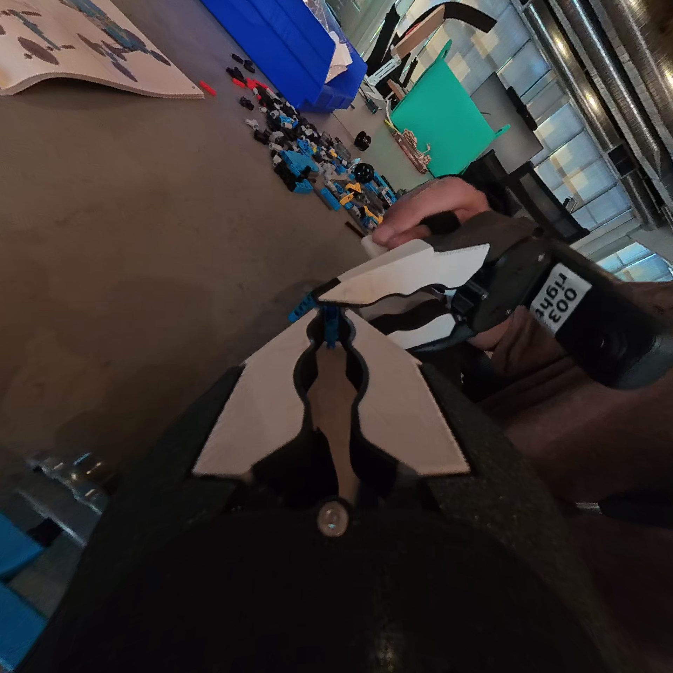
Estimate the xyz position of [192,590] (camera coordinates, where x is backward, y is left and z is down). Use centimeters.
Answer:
(-4.3, 2.2, 3.9)

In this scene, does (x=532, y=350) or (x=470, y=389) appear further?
(x=470, y=389)

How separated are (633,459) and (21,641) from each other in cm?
38.5

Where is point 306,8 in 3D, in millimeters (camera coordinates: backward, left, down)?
(-377, 40, -438)

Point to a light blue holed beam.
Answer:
(302, 311)

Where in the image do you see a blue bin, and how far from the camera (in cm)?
(291, 47), 41.0 cm

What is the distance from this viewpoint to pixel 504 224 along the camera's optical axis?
0.151 metres

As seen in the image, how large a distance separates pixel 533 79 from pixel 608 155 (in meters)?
1.872

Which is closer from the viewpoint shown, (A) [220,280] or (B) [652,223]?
(A) [220,280]

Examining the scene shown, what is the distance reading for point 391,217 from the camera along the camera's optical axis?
17.5cm

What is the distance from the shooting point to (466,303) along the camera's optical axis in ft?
0.627

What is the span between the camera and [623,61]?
3520mm

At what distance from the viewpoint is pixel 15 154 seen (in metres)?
0.143

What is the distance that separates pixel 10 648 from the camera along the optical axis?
6.5 cm

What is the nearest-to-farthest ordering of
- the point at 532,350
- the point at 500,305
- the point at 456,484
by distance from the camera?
1. the point at 456,484
2. the point at 500,305
3. the point at 532,350

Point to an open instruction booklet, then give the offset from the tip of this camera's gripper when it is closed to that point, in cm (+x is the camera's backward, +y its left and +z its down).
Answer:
(91, 54), offset (-4.6, 17.3, -18.4)

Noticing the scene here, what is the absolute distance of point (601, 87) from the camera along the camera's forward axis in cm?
405.0

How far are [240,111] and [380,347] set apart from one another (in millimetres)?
375

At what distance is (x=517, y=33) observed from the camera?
188.66 inches

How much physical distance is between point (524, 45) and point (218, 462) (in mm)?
7650
